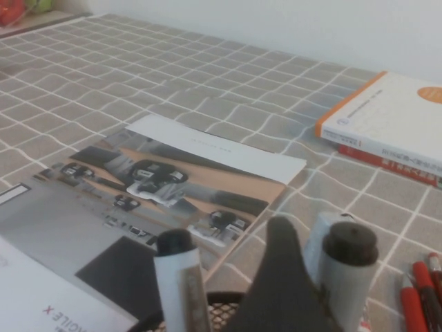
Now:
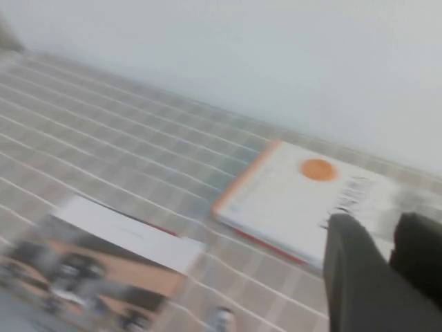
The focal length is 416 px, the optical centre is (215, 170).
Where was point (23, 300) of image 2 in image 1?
[91, 197]
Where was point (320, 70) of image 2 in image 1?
out of view
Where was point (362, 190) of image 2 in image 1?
out of view
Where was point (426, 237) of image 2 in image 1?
on the gripper
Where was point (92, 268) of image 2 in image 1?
[174, 174]
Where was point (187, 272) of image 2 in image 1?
[287, 183]
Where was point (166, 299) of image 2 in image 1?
[266, 204]
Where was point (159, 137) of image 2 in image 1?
[236, 75]
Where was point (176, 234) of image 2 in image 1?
[270, 151]
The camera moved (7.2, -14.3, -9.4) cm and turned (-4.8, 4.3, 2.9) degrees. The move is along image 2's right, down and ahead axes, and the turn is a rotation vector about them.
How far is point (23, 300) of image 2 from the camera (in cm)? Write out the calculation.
Match in image 1: (91, 197)
Lens distortion: small
With the camera's turn undone = (91, 197) rotated by (4.8, -4.3, -2.9) degrees = (57, 170)
Parallax in y = 170 - 300 = -130 px
Pixels from centre = 170 - 170 = 0 px
Depth = (focal length × move down - pixels from centre × move ahead) / parallax = (416 × (-14.3) - 0 × (-9.4)) / (-130) = (-5948.8 - 0) / (-130) = -5948.8 / (-130) = 45.8 cm
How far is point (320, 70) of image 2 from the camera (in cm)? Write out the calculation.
Match in image 1: out of view, so can't triangulate
Depth by eye ≈ 64.3 cm
